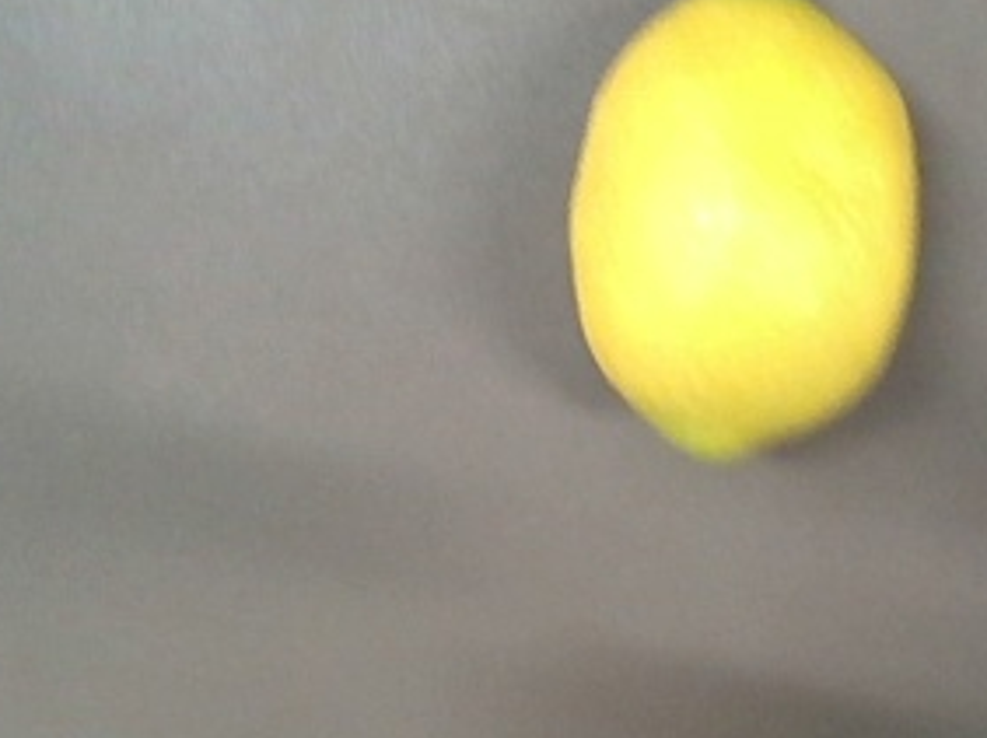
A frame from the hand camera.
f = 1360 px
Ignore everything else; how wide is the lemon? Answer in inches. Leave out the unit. 2.9
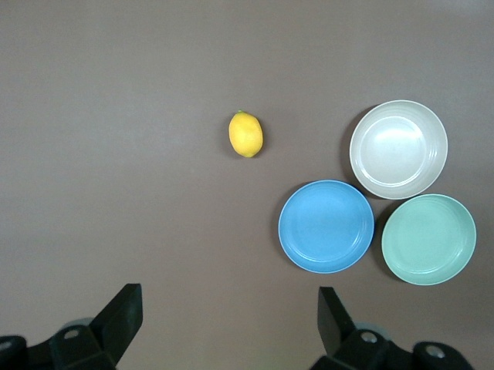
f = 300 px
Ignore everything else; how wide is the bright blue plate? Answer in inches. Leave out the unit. 7.6
